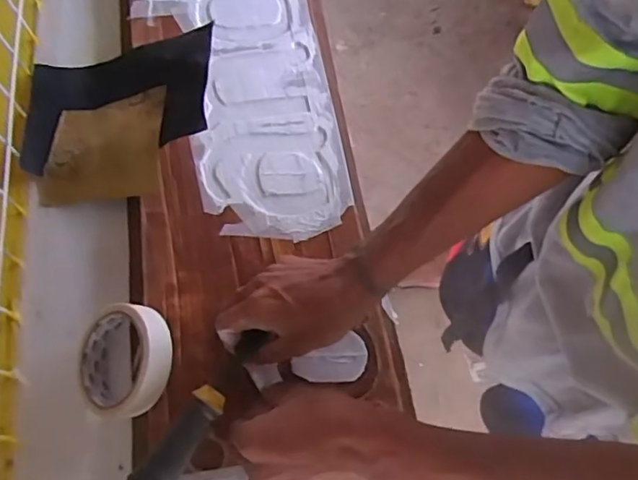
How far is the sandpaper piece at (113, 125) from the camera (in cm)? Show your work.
Opposite edges: (24, 126), (206, 126)
Actual size ≈ 18.8 cm
Size in the image = 206 - 24 = 182 px
Focal length ≈ 550 px
Distance from the camera = focal length · actual size / size in the image = 550 · 18.8 / 182 = 56.8 cm
